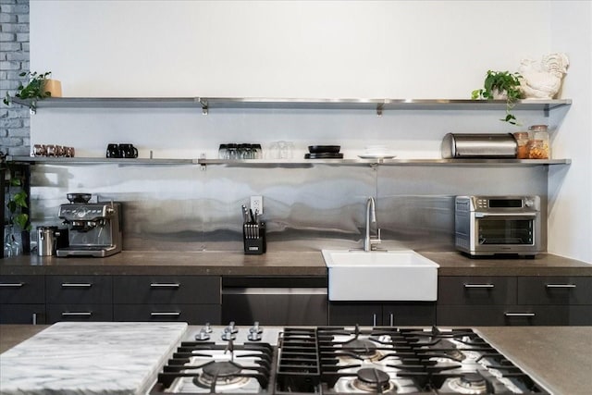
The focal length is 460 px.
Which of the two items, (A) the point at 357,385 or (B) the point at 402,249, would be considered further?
(B) the point at 402,249

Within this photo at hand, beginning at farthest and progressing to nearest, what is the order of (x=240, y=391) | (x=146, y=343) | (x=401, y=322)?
(x=401, y=322)
(x=146, y=343)
(x=240, y=391)

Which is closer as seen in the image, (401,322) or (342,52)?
(401,322)

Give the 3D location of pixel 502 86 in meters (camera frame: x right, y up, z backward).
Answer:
(1.46, 0.78, -3.23)

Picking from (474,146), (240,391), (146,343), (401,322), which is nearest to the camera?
(240,391)

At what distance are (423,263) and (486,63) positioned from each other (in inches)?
65.6

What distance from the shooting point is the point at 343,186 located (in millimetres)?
3424

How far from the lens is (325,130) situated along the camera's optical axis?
136 inches

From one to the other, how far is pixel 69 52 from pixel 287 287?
241 centimetres

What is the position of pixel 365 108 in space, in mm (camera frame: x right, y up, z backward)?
(525, 668, -3438)

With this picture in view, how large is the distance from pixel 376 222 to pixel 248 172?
1.03m

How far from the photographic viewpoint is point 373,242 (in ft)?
11.0

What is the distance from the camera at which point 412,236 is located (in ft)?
11.3

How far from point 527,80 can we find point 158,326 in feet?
9.98

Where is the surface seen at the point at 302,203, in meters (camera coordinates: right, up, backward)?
(0.05, -0.05, -3.42)

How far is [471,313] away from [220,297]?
1498mm

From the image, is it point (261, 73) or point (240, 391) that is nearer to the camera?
point (240, 391)

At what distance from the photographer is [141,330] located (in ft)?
4.55

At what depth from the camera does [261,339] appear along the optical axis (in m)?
1.38

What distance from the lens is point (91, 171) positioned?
3.42m

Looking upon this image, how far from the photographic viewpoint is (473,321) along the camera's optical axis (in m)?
2.73

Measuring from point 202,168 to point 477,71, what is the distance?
2.21 m

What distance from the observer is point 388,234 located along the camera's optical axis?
11.3ft
